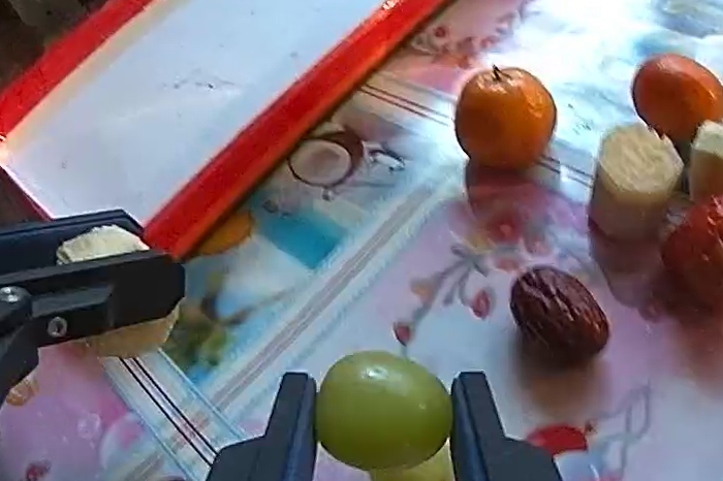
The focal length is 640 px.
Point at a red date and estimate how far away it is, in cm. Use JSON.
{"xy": [558, 314], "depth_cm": 15.9}
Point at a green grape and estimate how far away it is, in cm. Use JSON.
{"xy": [384, 409], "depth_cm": 11.3}
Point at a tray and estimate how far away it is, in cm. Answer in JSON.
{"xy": [387, 20], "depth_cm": 25.3}
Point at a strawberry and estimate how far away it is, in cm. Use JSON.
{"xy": [715, 249], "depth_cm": 14.8}
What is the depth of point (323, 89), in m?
0.244
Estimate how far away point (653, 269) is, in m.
0.178
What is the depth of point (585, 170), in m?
0.209
